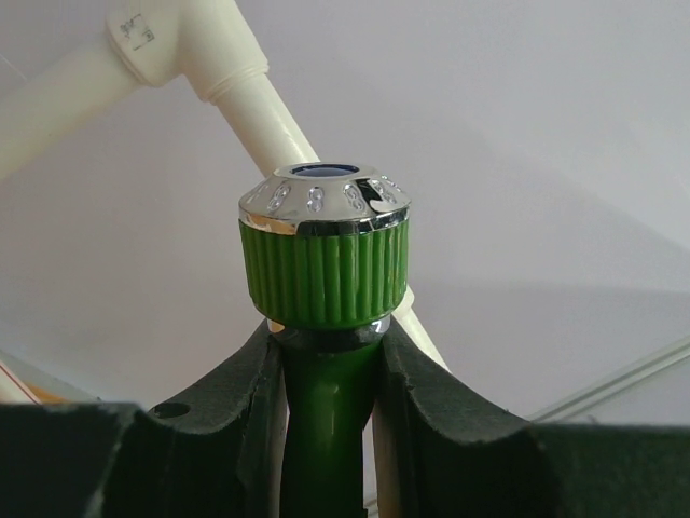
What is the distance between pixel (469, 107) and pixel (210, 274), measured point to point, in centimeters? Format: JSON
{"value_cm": 31.5}

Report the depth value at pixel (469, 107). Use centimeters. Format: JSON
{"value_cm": 46.1}

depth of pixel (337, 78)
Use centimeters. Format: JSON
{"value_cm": 40.6}

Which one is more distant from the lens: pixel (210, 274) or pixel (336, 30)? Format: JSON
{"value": "pixel (210, 274)"}

